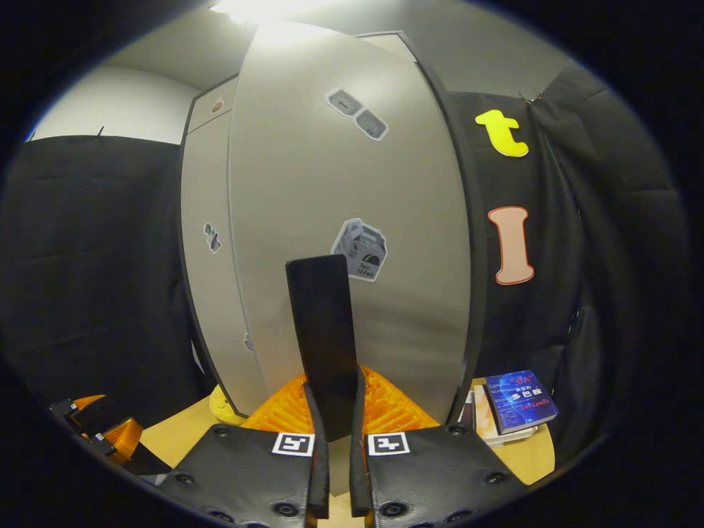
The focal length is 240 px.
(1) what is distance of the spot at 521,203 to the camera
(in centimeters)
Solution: 71.6
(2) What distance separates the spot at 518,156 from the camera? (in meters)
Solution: 0.691
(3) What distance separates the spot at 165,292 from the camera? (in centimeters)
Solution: 93.7
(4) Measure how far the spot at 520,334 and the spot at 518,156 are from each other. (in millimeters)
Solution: 821
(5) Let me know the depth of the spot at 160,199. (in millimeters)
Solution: 940
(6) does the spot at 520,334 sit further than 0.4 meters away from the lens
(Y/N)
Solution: Y
